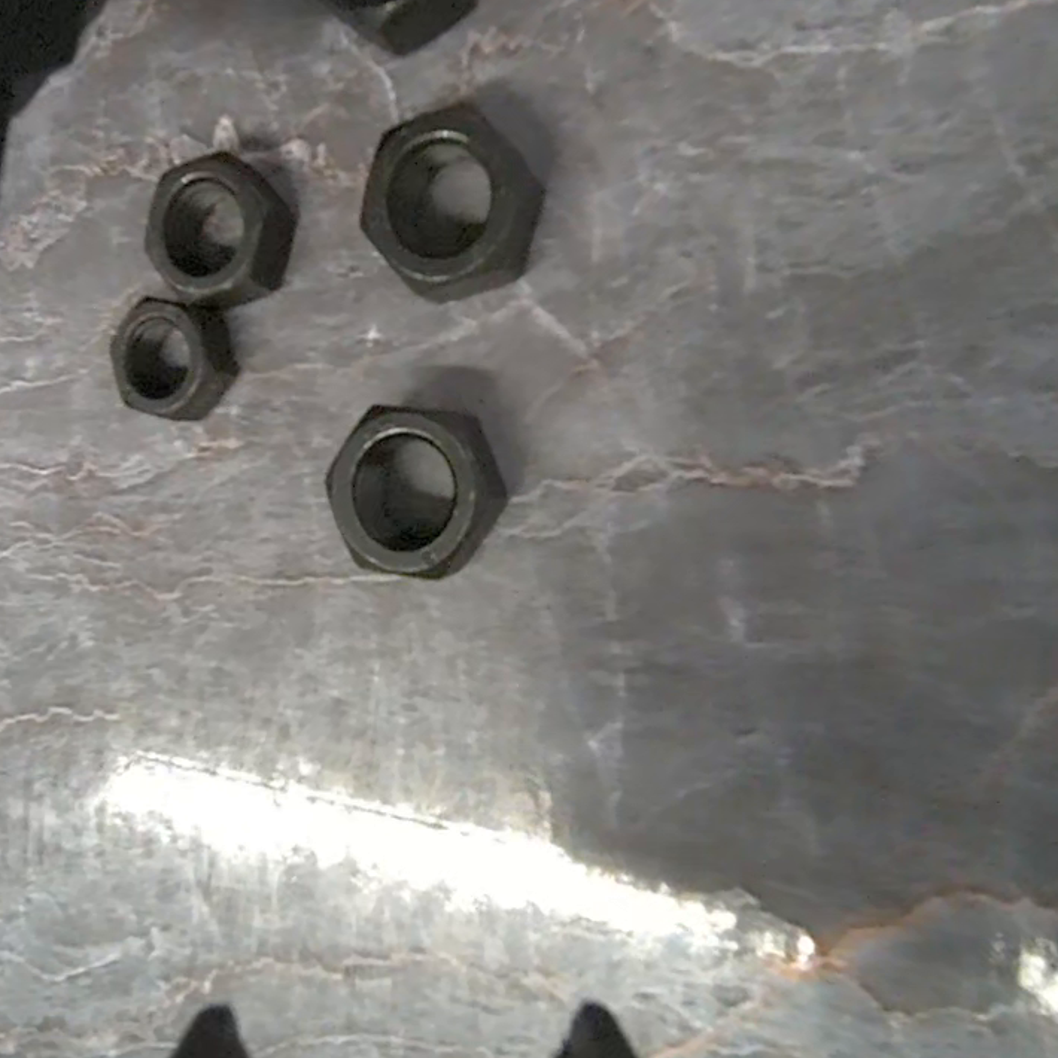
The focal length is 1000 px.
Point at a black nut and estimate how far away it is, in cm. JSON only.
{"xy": [409, 479], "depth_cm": 15.8}
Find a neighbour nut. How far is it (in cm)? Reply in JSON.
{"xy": [221, 218], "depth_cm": 16.7}
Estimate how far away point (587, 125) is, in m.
0.150
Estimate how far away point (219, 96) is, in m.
0.168
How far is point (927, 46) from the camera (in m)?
0.135
